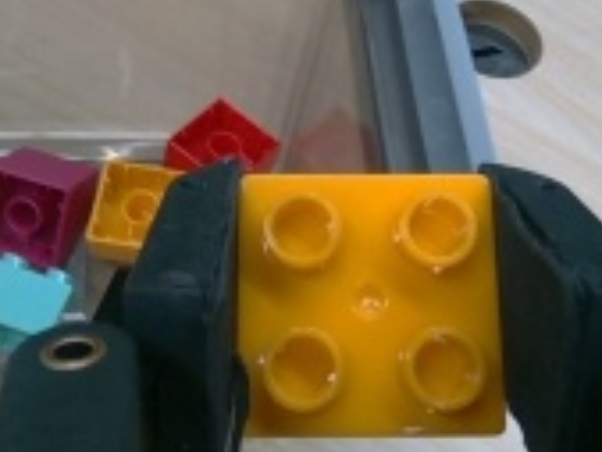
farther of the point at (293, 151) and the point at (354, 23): The point at (293, 151).
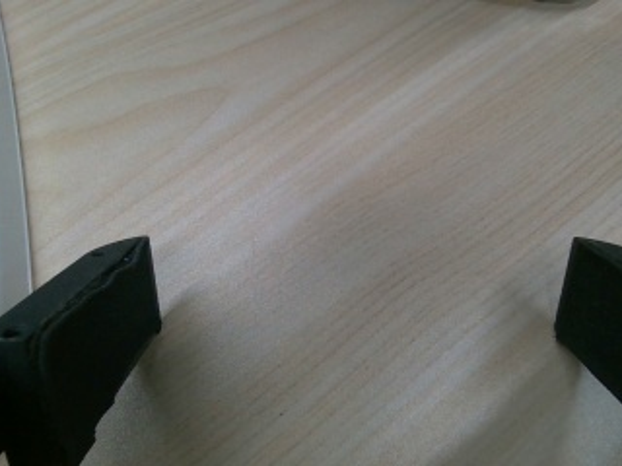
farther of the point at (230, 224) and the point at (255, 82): The point at (255, 82).
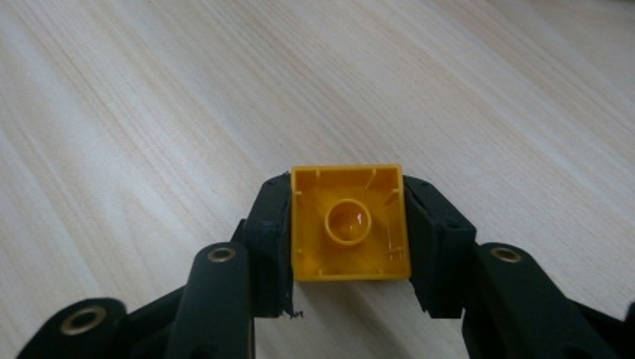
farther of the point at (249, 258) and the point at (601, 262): The point at (601, 262).
